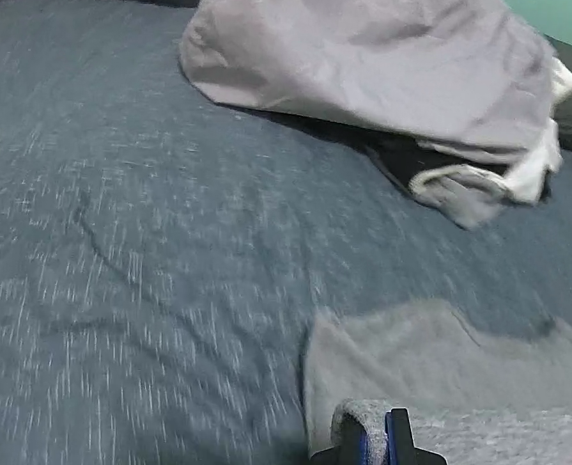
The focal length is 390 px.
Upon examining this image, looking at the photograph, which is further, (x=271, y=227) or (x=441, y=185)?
(x=441, y=185)

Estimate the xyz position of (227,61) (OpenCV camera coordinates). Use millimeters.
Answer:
(-72, -188, 404)

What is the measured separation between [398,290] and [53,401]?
0.927 feet

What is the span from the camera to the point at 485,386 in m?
0.28

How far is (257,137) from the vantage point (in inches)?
15.96

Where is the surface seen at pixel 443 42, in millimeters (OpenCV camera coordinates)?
(215, -298, 513)

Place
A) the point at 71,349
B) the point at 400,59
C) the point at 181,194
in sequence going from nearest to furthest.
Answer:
the point at 71,349 → the point at 181,194 → the point at 400,59

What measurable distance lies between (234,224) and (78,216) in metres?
0.13

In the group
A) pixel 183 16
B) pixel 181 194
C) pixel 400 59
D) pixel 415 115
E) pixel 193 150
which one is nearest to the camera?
pixel 181 194

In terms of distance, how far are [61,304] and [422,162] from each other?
385 mm

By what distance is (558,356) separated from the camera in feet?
1.06

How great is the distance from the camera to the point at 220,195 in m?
0.34

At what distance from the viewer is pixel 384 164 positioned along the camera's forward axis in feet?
1.44

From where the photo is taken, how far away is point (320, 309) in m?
0.29

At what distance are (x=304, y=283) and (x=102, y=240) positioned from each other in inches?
6.34

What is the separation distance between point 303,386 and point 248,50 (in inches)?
12.95

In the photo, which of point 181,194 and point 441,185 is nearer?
point 181,194

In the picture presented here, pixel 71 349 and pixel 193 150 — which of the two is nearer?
pixel 71 349

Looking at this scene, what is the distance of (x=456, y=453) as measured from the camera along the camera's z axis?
0.12m

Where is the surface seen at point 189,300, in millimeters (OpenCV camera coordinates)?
(-68, 44, 264)

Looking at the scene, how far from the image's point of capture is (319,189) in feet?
1.25

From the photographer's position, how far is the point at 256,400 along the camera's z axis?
0.23 m

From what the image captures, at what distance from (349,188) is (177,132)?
185 mm
